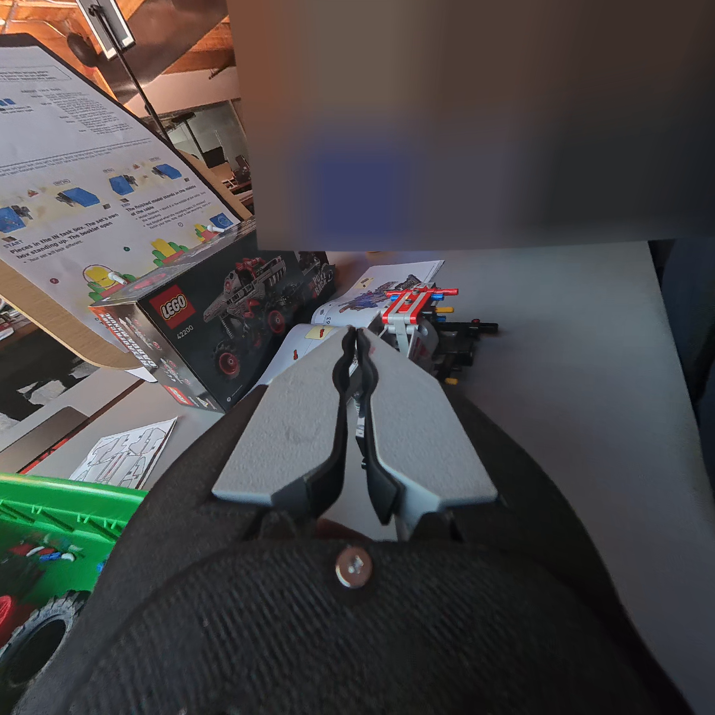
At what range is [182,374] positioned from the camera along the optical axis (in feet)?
0.97

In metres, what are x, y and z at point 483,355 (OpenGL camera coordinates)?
(0.117, 0.002, -0.278)

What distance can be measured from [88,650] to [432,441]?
7.1 cm

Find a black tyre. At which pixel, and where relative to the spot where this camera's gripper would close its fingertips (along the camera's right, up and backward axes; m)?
[35,634], offset (-0.188, -0.177, -0.023)

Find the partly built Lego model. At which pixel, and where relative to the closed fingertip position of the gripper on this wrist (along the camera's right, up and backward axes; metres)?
(421,321), offset (0.044, 0.010, -0.050)

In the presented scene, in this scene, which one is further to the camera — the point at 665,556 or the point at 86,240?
the point at 86,240

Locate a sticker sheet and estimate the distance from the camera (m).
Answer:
(127, 453), 0.324 m

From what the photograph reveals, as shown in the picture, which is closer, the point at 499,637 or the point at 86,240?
the point at 499,637

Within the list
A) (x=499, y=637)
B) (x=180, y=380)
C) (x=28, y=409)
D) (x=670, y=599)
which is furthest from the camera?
(x=28, y=409)

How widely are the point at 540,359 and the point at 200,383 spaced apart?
12.34 inches

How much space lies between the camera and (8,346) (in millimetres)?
1183

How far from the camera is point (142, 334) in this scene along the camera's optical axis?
0.900ft

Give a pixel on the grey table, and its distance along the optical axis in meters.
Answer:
(561, 367), 0.241 meters

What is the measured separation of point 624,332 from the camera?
0.819ft

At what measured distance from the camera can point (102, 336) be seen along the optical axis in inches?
13.00

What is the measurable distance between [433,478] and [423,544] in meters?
0.02

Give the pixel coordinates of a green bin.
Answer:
(46, 542)

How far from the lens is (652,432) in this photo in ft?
0.60

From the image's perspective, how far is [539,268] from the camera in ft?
1.19

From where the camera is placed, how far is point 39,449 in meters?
0.38

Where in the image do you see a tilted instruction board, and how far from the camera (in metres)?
(77, 174), 0.374 metres

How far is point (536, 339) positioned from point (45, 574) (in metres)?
0.45

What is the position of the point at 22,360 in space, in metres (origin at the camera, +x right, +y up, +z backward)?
(-1.416, -0.013, -1.267)
